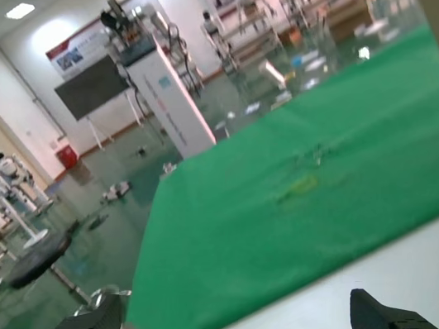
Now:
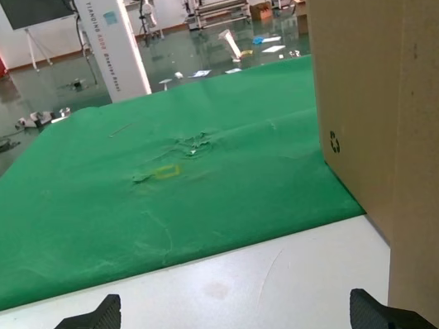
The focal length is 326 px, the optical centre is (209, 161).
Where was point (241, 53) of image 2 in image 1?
[285, 78]
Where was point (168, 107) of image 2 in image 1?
[265, 135]
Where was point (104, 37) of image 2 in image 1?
[162, 100]
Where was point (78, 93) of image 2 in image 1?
[144, 159]
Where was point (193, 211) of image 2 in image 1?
[355, 207]
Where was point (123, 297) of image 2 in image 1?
[332, 293]
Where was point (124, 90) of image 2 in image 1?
[190, 142]
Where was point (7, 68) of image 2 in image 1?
[78, 155]
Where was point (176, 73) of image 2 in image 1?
[229, 115]
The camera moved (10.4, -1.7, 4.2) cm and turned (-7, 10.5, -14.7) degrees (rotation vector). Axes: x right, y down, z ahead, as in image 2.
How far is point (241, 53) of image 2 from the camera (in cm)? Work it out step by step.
In image 1: (285, 78)
Lens distortion: small
Without the rotation = (285, 78) rotated by (7, -10.5, 14.7) degrees = (250, 53)
Disparity in x = 250 - 241 = 9 px, too small to triangulate
Depth ≈ 424.9 cm
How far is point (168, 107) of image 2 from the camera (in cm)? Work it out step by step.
In image 1: (265, 135)
Lens distortion: small
Without the rotation = (265, 135) rotated by (7, -10.5, 14.7) degrees = (216, 103)
Disparity in x = 216 - 168 = 48 px
Pixels from centre = 216 - 209 = 7 px
Depth = (focal length · move right - pixels from centre · move ahead) / disparity = (326 · 10.4 - 7 · 4.2) / 48 = (3390.4 - 29.4) / 48 = 3361 / 48 = 70.0 cm
